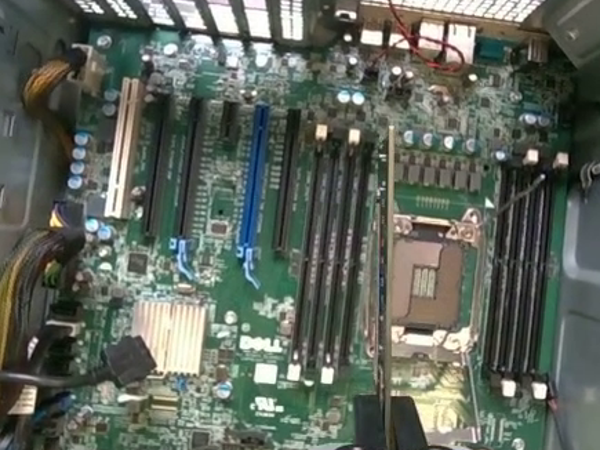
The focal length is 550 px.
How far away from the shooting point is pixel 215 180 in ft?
1.153

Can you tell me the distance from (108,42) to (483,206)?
265mm

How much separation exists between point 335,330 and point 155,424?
0.417 ft

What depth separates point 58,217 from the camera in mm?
317

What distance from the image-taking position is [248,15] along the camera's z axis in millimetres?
317

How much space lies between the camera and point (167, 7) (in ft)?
1.044

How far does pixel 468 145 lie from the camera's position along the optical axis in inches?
13.58

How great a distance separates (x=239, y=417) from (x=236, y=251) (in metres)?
0.105

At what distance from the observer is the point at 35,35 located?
0.304 meters

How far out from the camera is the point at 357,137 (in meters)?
0.333

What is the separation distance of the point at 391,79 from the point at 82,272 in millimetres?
229

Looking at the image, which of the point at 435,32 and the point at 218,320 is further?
the point at 218,320

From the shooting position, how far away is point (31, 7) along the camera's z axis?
0.295m

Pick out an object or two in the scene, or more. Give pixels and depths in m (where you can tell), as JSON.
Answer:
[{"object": "processor socket", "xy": [429, 283], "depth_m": 0.349}, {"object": "ram", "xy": [389, 271]}]

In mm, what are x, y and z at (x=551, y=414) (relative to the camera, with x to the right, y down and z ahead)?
(164, 124, 344)

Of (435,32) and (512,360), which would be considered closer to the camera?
(435,32)

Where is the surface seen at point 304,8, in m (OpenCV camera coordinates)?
(0.002, -0.117, 0.292)
